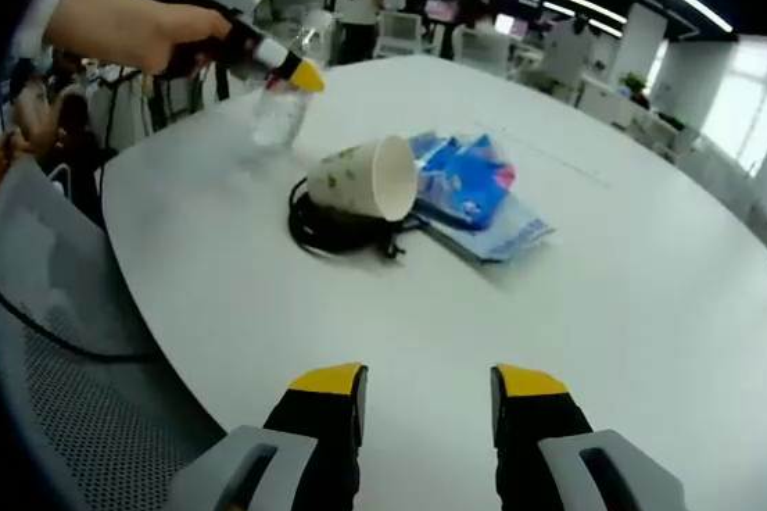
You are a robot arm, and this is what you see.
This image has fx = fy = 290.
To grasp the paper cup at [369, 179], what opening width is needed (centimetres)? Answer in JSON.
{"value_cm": 5.6}

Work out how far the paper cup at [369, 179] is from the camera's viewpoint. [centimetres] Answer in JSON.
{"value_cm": 21.7}

